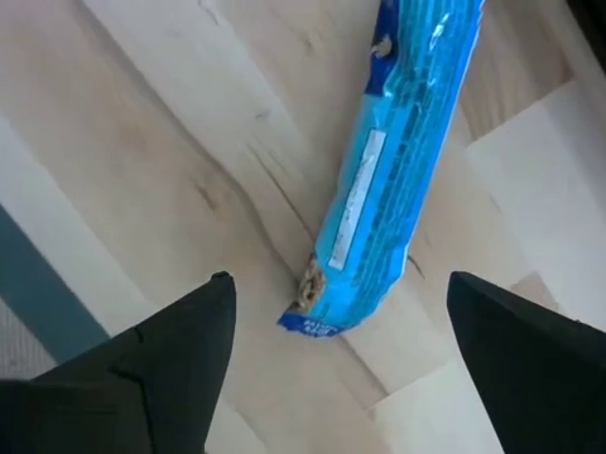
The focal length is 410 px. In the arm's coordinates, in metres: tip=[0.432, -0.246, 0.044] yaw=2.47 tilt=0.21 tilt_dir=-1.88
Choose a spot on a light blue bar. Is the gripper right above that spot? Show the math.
Light blue bar: at (398, 150)
Going straight down, the gripper lands at: (351, 270)
Offset right in the picture ~ 0.013 m
Offset up in the picture ~ 0.038 m
Picture right, in the arm's axes = (cos(yaw), sin(yaw)) = (cos(2.47), sin(2.47)) = (-0.783, 0.622)
Picture up, in the arm's axes = (-sin(yaw), cos(yaw)) = (-0.622, -0.783)
Move = offset right * picture right + offset up * picture up = 0.013 * (-0.783, 0.622) + 0.038 * (-0.622, -0.783) = (-0.034, -0.022) m
Goal = tip + move = (0.432, -0.246) + (-0.034, -0.022) = (0.398, -0.268) m
Distance to move = sqrt((-0.034)**2 + (-0.022)**2) = 0.040 m
Lined up (within 0.02 m)? 0.040 >= 0.02, so no
